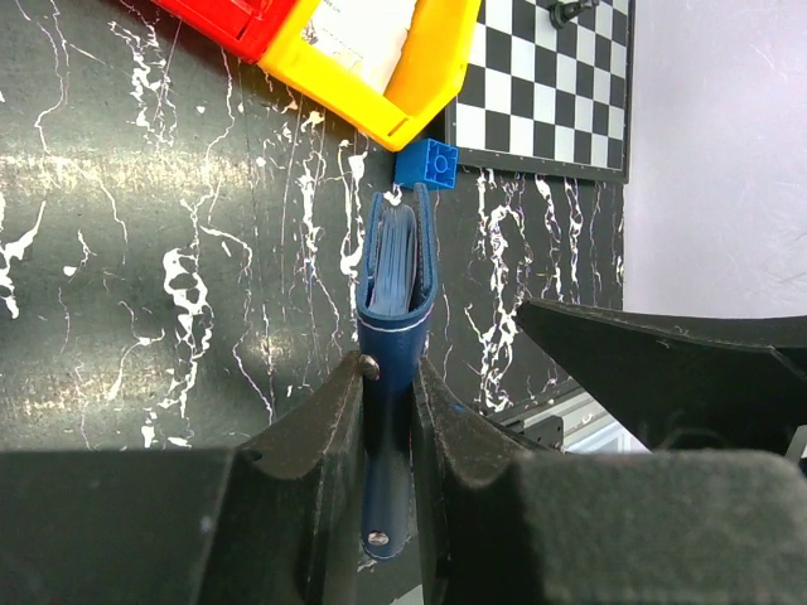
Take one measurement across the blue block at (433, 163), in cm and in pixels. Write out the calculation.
Real size ≈ 4.8 cm
Endpoints: (396, 162), (456, 165)
Size in the image = √((456 - 396)² + (165 - 162)²) = 60 px
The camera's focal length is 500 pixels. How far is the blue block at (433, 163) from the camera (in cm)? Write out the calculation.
Depth = focal length · real size / size in the image = 500 · 4.8 / 60 = 40.0 cm
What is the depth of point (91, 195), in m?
0.279
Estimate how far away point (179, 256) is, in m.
0.312
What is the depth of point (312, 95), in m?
0.325
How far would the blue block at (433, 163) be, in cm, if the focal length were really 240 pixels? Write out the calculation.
Depth = focal length · real size / size in the image = 240 · 4.8 / 60 = 19.2 cm
